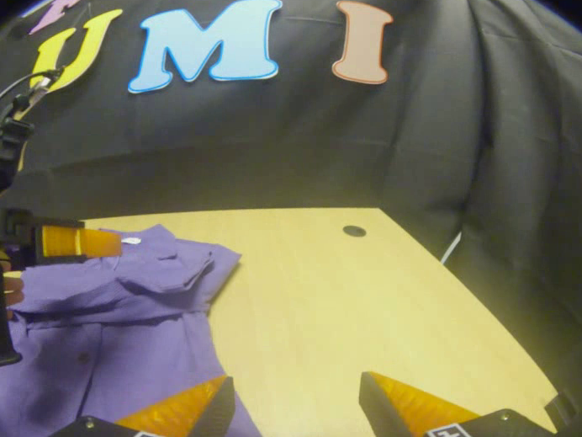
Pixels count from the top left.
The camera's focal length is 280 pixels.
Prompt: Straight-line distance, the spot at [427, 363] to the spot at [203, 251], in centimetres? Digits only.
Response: 40.0

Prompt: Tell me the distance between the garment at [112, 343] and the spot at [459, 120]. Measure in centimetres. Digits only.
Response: 87.4

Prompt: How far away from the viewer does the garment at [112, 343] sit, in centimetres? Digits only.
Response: 23.8

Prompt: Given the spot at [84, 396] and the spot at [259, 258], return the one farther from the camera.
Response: spot at [259, 258]

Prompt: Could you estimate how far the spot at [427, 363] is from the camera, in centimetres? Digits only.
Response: 25.1

